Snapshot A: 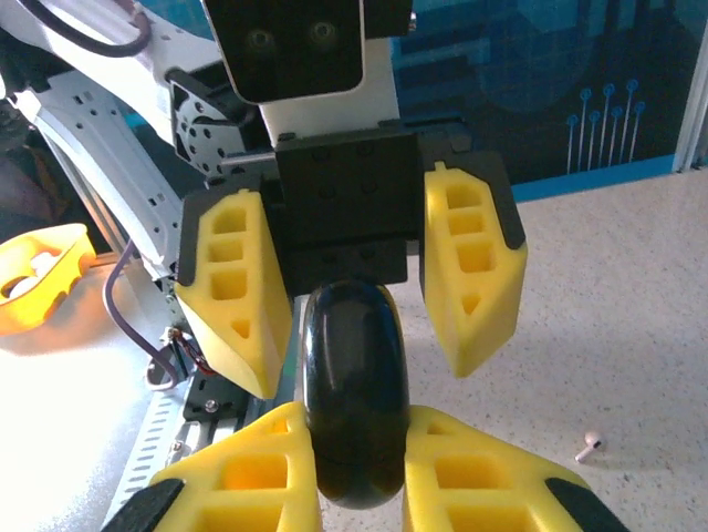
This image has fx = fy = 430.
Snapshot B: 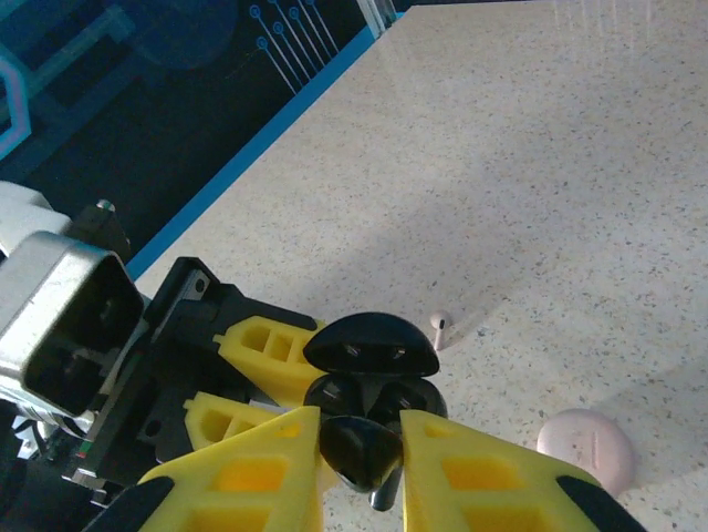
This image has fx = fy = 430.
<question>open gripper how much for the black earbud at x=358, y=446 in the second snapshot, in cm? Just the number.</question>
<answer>1.7</answer>
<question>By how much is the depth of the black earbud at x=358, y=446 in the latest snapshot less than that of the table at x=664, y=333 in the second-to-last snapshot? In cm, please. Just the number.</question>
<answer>36.1</answer>
